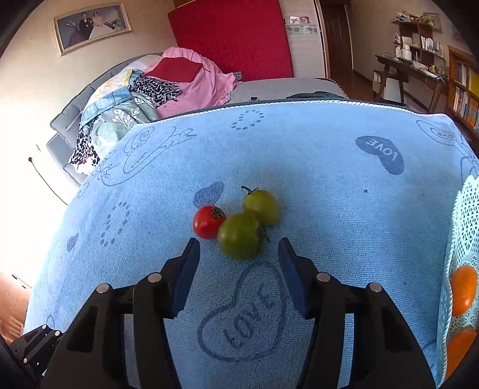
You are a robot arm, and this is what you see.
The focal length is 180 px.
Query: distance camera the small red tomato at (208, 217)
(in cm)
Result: Depth: 14.1 cm.
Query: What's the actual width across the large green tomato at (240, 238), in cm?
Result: Something like 3.1 cm.
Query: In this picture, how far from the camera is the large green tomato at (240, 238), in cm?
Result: I'd estimate 12.1 cm.
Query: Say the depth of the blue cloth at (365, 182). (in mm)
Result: 150 mm from the camera.
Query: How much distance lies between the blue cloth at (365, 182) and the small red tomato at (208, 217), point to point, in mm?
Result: About 152 mm apart.
